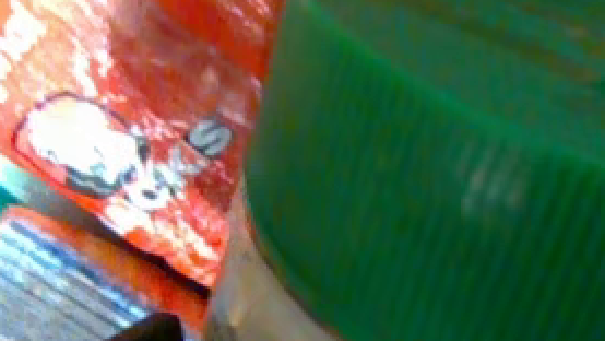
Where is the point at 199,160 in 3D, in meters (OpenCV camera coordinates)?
(-0.015, -0.002, 0.114)

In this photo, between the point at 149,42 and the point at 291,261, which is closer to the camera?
the point at 291,261

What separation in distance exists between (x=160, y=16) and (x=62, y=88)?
0.019 metres

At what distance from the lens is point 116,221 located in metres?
0.123

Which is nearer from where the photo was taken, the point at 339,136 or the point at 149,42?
the point at 339,136

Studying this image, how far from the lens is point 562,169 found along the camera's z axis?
0.047 meters

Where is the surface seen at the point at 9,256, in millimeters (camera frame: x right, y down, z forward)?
(-42, 12, 119)

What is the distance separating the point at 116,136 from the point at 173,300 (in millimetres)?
30

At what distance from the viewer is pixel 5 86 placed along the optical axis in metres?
0.114

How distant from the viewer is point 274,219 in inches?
2.50

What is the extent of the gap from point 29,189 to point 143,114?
59 mm

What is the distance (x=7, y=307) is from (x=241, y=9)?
56mm

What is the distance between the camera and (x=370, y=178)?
55 millimetres

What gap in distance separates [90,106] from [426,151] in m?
0.073

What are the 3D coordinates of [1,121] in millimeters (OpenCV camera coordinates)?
(-43, -8, 116)

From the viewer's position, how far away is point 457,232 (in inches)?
2.01

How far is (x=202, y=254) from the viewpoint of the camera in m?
0.125

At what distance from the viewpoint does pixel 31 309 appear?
0.118 metres

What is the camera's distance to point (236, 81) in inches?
4.20

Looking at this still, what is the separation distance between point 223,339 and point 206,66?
4.7 cm
